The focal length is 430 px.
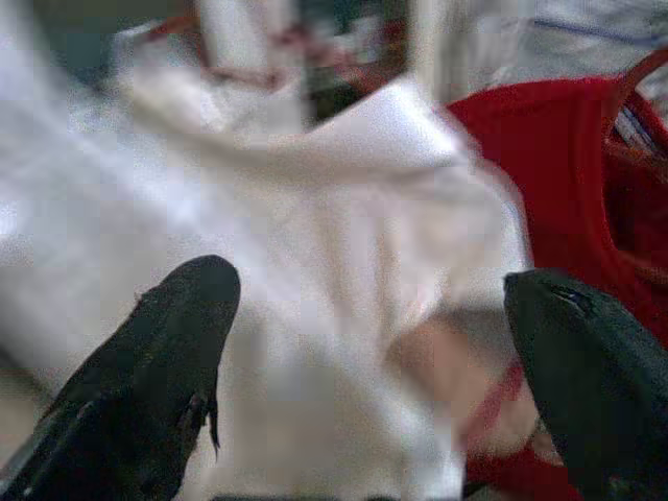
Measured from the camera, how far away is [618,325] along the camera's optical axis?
7.0cm

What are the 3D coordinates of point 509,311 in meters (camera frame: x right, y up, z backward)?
(0.042, -0.014, -0.102)

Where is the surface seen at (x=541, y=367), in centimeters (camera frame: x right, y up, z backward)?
(4.2, -2.3, -8.6)

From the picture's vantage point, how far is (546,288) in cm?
8.5

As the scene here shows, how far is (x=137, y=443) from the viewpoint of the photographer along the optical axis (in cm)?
6.2

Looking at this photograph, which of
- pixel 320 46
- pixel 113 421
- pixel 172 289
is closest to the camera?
pixel 113 421

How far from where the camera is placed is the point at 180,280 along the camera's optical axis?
3.31 inches

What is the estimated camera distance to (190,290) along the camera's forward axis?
7.9cm

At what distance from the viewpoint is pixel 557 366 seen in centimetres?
7.9

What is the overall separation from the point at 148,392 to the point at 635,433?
7.1cm

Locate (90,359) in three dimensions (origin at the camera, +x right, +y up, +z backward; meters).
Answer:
(-0.037, -0.016, -0.064)

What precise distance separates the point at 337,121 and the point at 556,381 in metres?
0.139

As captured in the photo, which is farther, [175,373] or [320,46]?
[320,46]

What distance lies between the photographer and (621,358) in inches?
2.53

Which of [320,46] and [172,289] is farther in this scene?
[320,46]

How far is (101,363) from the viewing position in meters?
0.063

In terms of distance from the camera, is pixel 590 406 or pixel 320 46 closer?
pixel 590 406

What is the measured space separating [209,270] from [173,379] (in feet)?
0.087

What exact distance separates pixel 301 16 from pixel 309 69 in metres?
0.104

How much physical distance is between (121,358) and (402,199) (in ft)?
0.537

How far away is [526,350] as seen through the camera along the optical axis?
9.3cm

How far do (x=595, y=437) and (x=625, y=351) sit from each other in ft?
0.052

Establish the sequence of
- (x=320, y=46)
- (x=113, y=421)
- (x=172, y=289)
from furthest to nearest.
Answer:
(x=320, y=46) > (x=172, y=289) > (x=113, y=421)
